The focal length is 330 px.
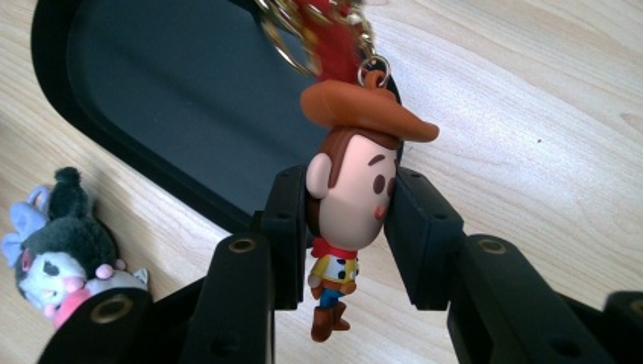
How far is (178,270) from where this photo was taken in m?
0.257

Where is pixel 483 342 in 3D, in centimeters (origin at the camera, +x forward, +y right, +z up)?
(6.1, 3.0, -3.0)

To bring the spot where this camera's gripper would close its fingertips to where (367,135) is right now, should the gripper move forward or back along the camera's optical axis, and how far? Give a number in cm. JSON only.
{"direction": "back", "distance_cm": 2.1}

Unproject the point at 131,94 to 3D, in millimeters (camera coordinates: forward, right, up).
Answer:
(265, -153, 70)

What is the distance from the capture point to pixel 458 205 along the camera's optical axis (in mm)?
227

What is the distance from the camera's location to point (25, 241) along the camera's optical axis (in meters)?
0.229

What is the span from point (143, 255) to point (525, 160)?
11.50 inches

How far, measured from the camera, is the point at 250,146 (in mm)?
248

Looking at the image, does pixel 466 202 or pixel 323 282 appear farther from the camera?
pixel 466 202

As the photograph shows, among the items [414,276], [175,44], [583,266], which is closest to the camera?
[414,276]

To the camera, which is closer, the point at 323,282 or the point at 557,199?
the point at 323,282

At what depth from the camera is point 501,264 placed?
65 mm

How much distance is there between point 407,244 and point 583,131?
20.6cm

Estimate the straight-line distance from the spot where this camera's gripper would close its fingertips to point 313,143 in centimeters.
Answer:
13.4

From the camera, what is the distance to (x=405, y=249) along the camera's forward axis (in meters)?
0.087

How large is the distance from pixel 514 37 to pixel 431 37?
0.182ft

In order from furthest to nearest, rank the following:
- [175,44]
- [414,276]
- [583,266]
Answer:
[175,44] > [583,266] > [414,276]

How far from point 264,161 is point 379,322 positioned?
5.61 inches

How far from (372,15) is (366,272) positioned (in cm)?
18.6

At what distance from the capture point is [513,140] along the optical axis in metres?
0.223

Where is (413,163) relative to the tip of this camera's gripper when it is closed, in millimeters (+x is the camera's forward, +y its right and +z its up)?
(120, 56, 20)

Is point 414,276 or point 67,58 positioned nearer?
point 414,276

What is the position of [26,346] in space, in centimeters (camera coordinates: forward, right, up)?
(27.5, -24.6, -13.8)

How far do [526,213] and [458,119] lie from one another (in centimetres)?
7.8

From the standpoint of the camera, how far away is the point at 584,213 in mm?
215

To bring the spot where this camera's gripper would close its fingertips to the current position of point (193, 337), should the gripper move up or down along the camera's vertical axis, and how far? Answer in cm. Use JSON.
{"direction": "down", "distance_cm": 1.7}

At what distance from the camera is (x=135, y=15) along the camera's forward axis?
0.266m
